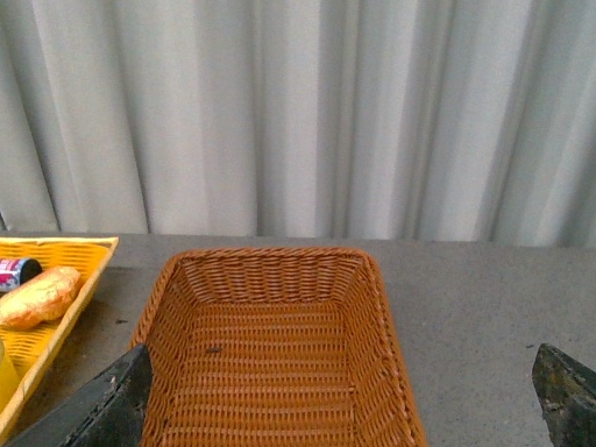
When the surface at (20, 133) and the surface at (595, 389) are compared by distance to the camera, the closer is the surface at (595, 389).
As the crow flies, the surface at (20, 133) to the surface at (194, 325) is 39 centimetres.
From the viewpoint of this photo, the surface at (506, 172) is 71 centimetres away.
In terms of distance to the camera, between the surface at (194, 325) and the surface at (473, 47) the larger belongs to the surface at (473, 47).
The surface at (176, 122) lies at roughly 65 centimetres from the camera.
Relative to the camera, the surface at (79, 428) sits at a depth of 7 centimetres.
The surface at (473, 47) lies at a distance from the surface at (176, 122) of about 41 centimetres.
